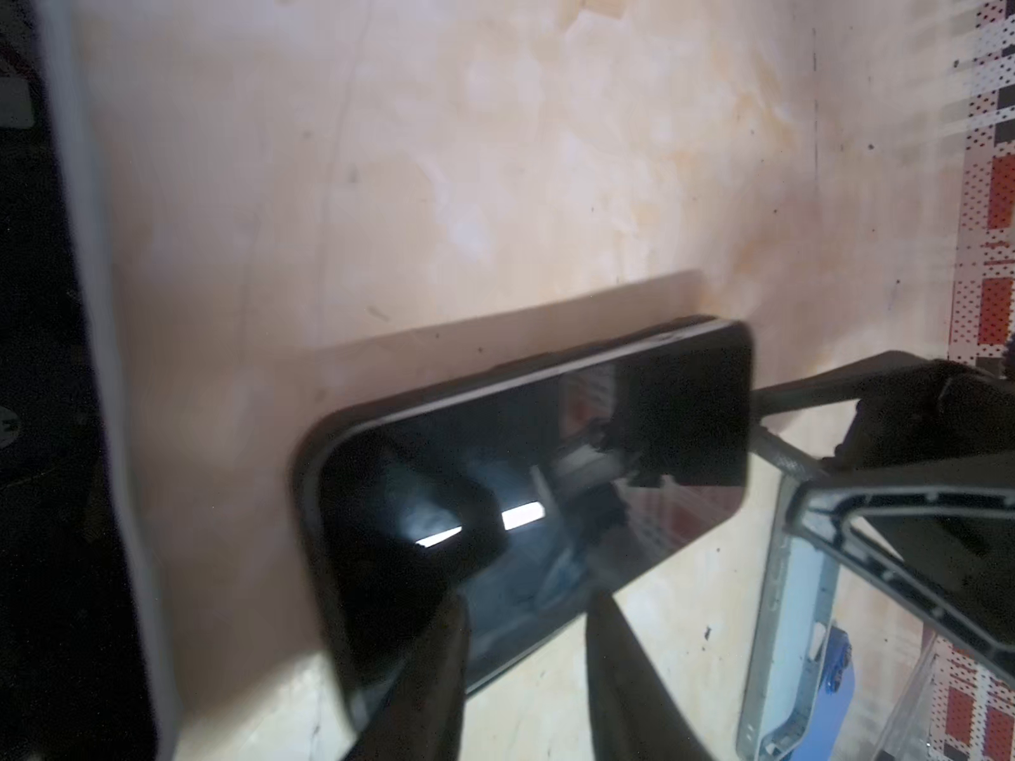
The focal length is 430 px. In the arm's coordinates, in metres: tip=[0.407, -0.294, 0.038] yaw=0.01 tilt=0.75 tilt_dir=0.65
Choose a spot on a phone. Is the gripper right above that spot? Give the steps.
Phone: at (511, 487)
Going straight down, the gripper lands at: (485, 592)
Gap right in the picture ≈ 0.006 m
Gap up in the picture ≈ 0.024 m
Picture right, in the arm's axes = (cos(yaw), sin(yaw)) = (cos(0.01), sin(0.01)) = (1.000, 0.010)
Picture up, in the arm's axes = (-sin(yaw), cos(yaw)) = (-0.010, 1.000)
Move = gap right · picture right + gap up · picture up = 0.006 · (1.000, 0.010) + 0.024 · (-0.010, 1.000) = (0.006, 0.024) m
New position = tip + move = (0.407, -0.294) + (0.006, 0.024) = (0.413, -0.270) m
Length of the move = √(0.006² + 0.024²) = 0.025 m
Lined up (within 0.02 m)? 0.025 ≥ 0.02, so no
